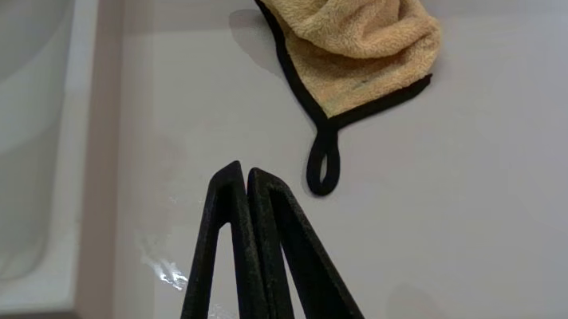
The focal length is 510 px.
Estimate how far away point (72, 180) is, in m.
0.24
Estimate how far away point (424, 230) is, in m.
0.29
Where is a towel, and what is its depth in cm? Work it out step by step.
Pixel: (354, 28)
Edge pixels: (282, 66), (437, 20)
Size in pixels = √((437 − 282)² + (66 − 20)²) = 162 px
Real size ≈ 10.2 cm
Distance from the camera = focal length × real size ÷ size in pixels = 510 × 10.2 ÷ 162 = 32.1 cm
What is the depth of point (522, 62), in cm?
35.0
